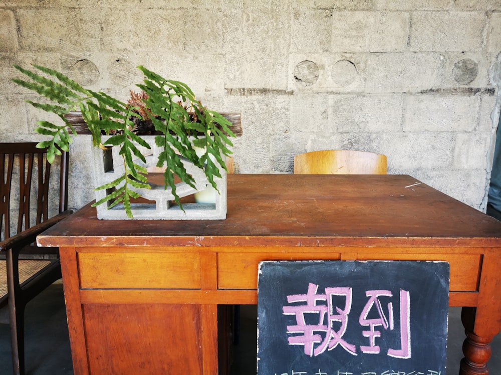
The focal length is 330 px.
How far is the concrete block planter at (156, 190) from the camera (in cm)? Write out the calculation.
Opposite edges: (94, 176), (226, 175)
Actual size: about 38.6 cm
Size in pixels = sqrt((226 - 94)^2 + (176 - 175)^2) = 132 px
Distance from the camera = focal length * actual size / size in pixels = 330 * 38.6 / 132 = 96.5 cm
